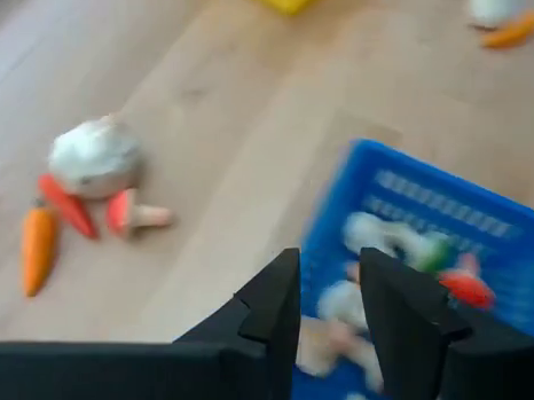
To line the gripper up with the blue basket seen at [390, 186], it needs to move four centimetres right.
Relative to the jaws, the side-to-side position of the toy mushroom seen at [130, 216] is ten centimetres left.
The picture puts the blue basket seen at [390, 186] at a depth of twenty centimetres.
